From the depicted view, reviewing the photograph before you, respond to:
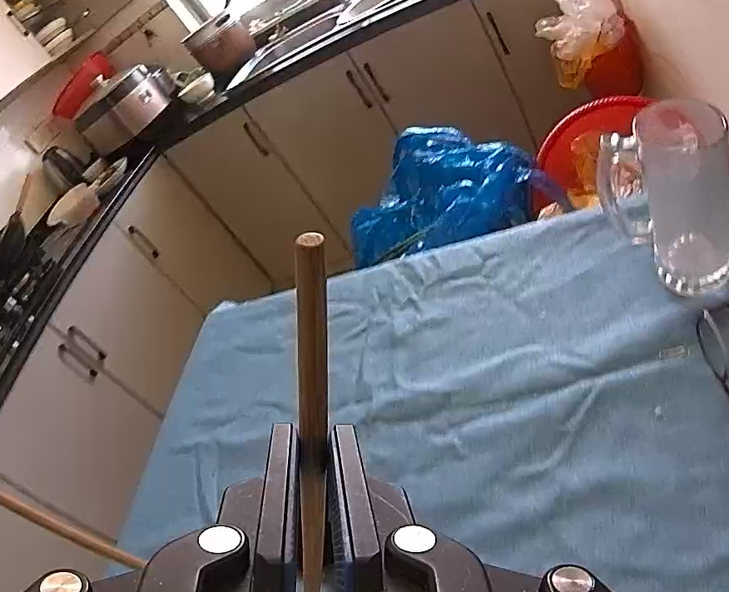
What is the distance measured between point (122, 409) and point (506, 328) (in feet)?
3.60

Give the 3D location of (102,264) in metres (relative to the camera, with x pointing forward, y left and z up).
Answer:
(1.262, 0.709, 0.088)

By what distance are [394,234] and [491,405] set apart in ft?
1.71

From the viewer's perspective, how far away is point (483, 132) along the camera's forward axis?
4.640 feet

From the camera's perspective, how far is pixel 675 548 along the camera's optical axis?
0.883ft

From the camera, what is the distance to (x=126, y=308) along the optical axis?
1308 mm

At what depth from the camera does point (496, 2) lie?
1122 mm

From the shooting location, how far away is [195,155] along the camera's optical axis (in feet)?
5.17

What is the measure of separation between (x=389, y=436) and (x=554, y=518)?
0.17m

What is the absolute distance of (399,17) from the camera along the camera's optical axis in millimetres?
1193

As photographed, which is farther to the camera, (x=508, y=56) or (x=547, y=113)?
(x=547, y=113)

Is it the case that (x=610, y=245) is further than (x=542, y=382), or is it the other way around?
(x=610, y=245)

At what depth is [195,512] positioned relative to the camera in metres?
0.49

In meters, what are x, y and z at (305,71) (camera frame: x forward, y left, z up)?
(1.334, 0.152, 0.631)

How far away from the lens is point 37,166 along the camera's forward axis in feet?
5.38

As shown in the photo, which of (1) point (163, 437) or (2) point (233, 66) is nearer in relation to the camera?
(1) point (163, 437)

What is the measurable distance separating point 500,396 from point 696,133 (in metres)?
0.27

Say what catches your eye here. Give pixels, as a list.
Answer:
- glass mug [689, 198]
